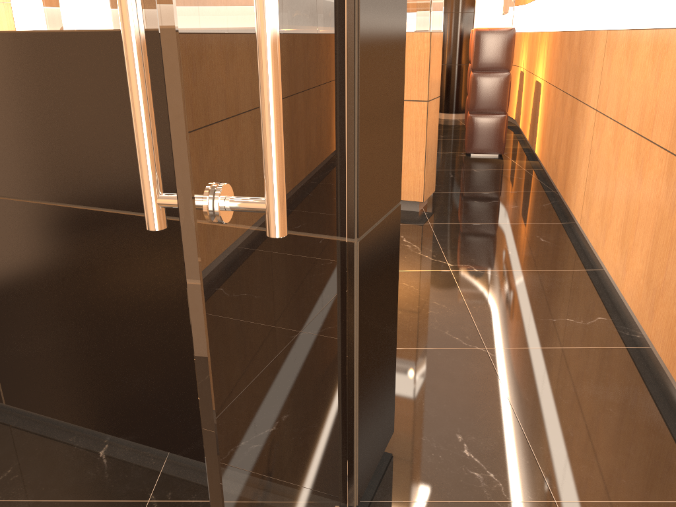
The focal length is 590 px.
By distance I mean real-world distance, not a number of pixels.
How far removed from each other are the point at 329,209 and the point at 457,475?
123cm

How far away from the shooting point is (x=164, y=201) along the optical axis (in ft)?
2.24

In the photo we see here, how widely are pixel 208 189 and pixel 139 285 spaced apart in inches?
52.0

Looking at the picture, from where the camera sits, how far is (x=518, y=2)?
946cm

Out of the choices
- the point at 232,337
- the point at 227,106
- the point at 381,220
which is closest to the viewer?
the point at 227,106

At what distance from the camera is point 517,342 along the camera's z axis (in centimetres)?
290

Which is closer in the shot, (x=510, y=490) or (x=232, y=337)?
(x=232, y=337)

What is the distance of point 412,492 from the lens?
6.40ft

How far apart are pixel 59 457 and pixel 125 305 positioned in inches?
27.3

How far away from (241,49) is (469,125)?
6819mm

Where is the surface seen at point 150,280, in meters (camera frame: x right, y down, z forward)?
(-0.59, 0.09, 1.83)

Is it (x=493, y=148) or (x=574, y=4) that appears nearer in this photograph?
(x=574, y=4)

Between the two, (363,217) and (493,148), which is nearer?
(363,217)

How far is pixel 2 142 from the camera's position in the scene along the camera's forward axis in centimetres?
188

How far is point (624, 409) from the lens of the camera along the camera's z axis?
2.37 metres

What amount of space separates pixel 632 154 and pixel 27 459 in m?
3.16

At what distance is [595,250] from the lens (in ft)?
12.5

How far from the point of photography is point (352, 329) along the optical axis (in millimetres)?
1608

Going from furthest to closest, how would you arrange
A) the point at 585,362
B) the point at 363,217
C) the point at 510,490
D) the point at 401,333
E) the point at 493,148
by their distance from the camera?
the point at 493,148
the point at 401,333
the point at 585,362
the point at 510,490
the point at 363,217

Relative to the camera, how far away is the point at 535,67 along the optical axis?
742 cm

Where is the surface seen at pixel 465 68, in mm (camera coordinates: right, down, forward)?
(2218, -3216, 10166)

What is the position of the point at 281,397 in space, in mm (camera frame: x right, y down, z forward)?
(-95, 242, 985)

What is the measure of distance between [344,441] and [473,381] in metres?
1.06
